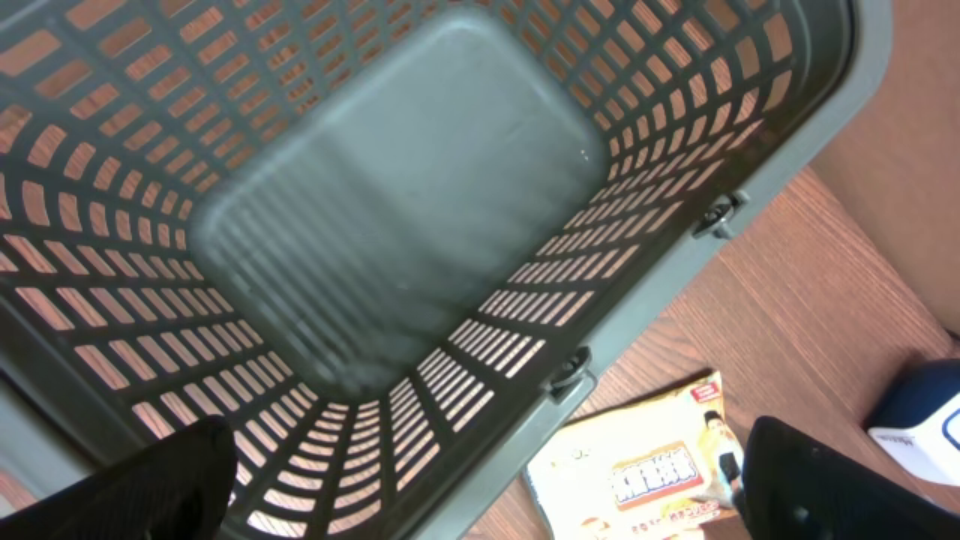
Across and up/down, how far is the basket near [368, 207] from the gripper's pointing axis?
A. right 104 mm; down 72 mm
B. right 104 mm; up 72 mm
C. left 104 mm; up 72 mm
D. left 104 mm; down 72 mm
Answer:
D
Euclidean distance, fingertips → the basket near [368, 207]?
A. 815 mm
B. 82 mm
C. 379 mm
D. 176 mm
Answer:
C
